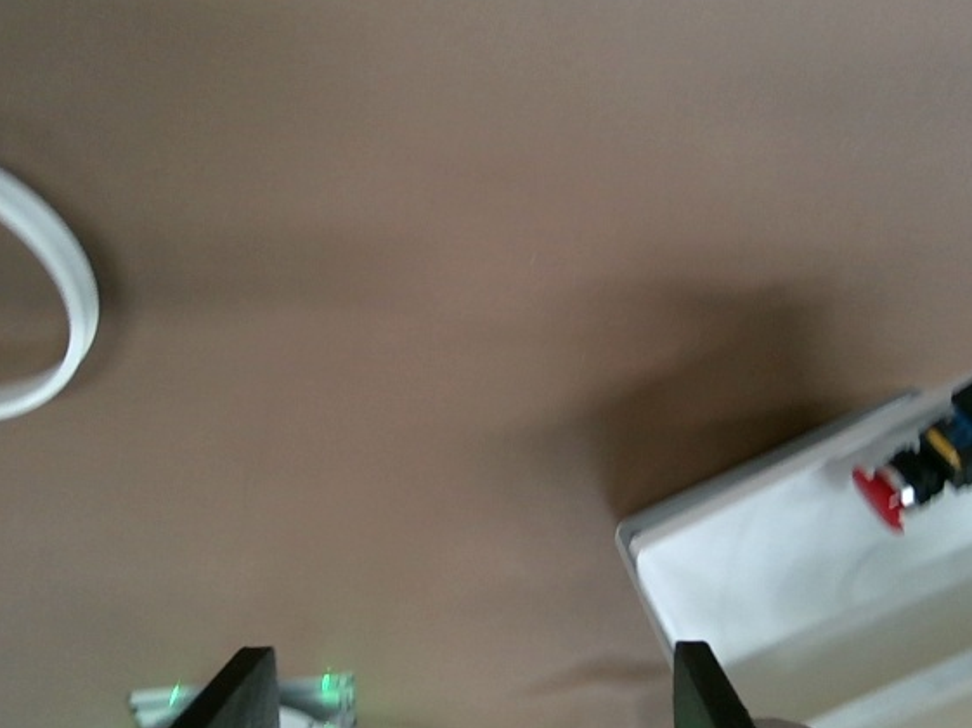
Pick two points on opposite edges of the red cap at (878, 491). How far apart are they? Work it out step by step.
True span ≈ 3.4 cm
Edges: (859, 468), (902, 519)
Span in the image = √((902 − 859)² + (519 − 468)²) = 67 px
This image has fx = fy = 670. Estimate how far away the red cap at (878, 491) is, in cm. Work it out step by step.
Depth = focal length × true span ÷ span in the image = 670 × 3.4 ÷ 67 = 34.0 cm
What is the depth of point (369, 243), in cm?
40.1
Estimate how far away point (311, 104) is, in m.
0.353
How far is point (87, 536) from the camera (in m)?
0.488
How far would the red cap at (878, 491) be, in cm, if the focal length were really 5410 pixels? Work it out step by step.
Depth = focal length × true span ÷ span in the image = 5410 × 3.4 ÷ 67 = 274.5 cm
